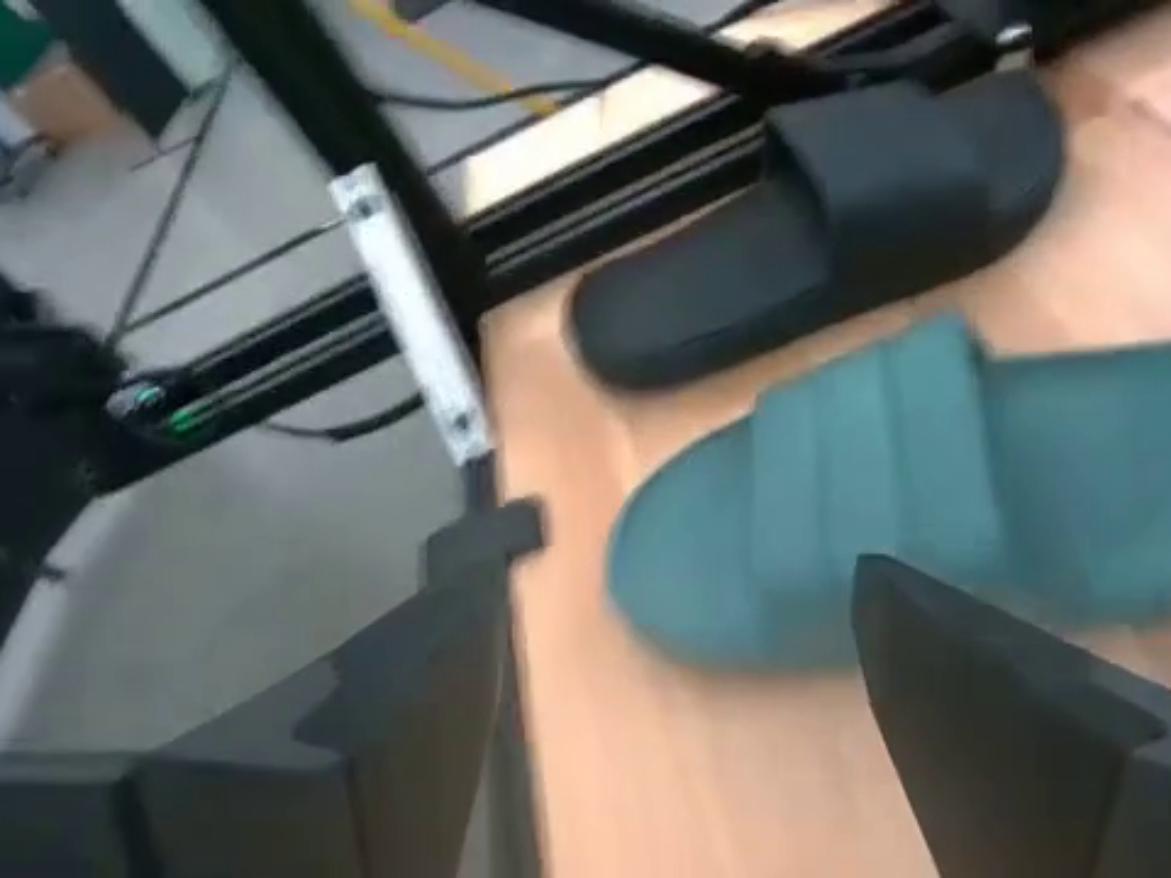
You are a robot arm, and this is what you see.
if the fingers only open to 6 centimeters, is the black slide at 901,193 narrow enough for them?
No.
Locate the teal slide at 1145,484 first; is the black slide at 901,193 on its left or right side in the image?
Left.
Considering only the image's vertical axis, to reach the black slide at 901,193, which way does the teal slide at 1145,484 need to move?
Up.
